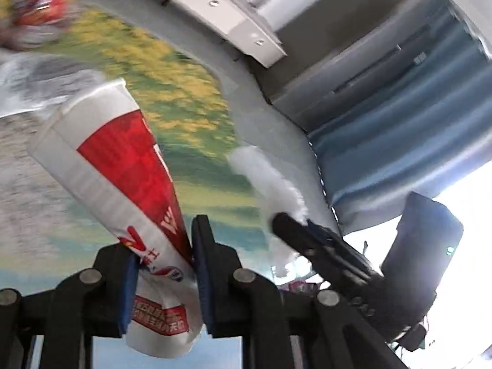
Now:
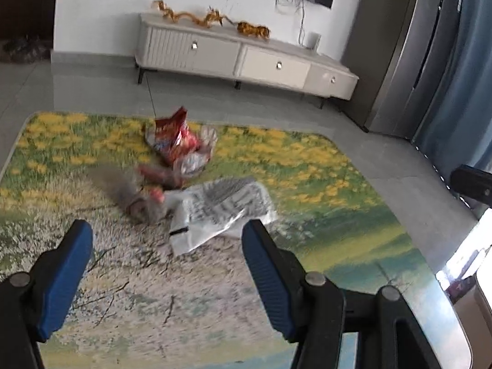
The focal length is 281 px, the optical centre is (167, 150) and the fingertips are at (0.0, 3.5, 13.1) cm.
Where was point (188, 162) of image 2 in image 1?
[38, 29]
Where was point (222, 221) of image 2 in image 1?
[34, 100]
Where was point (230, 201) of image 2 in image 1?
[58, 82]
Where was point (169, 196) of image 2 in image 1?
out of view
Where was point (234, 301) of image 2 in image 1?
[11, 194]
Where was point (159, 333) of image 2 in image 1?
out of view
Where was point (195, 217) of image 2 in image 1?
[10, 85]
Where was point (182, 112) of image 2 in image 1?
out of view
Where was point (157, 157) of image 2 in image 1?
[14, 16]
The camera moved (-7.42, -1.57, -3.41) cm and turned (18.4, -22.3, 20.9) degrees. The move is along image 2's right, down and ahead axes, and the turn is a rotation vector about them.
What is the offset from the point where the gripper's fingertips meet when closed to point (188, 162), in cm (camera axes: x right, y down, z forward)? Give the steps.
Same point in image 1: (38, 29)
Lens distortion: too large to triangulate
Estimated depth ~ 32.7 cm
Right of the camera = (x - centre x) * depth / focal length = (188 - 167) * 32.7 / 281 = 2.4 cm
Down from the camera = (y - centre y) * depth / focal length = (162 - 150) * 32.7 / 281 = 1.4 cm
From the fingertips = (right, down, depth) - fingertips = (2.4, 1.4, 32.7) - (0.0, 3.5, 13.1) = (2.4, -2.1, 19.6) cm
Between the fingers? no
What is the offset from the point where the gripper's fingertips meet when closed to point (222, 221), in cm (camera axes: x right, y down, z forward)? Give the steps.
Same point in image 1: (34, 100)
Lens distortion: too large to triangulate
Estimated depth ~ 27.7 cm
Right of the camera ~ 5.6 cm
Down from the camera ~ 7.3 cm
From the fingertips = (right, down, depth) - fingertips = (5.6, 7.3, 27.7) - (0.0, 3.5, 13.1) = (5.6, 3.8, 14.6) cm
Between the fingers? no
